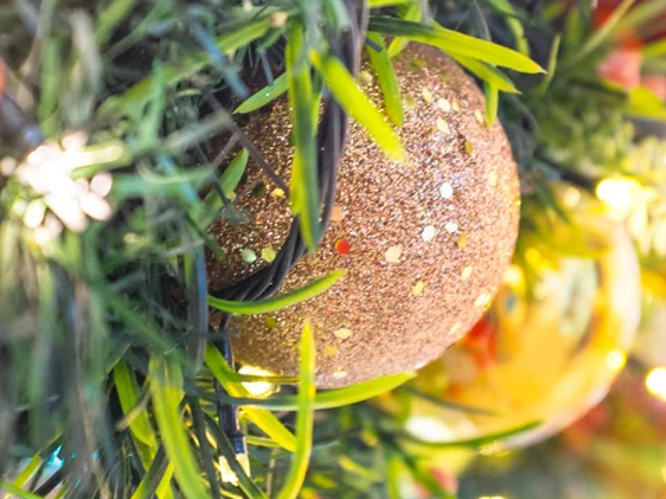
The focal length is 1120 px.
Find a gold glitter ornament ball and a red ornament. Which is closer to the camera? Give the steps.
Gold glitter ornament ball: at (384, 234), depth: about 21.8 cm
Red ornament: at (665, 28), depth: about 33.8 cm
Compare the depths: 21.8 < 33.8
Answer: gold glitter ornament ball
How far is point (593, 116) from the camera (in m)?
0.31
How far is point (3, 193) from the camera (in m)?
0.18
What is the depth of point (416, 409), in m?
0.31
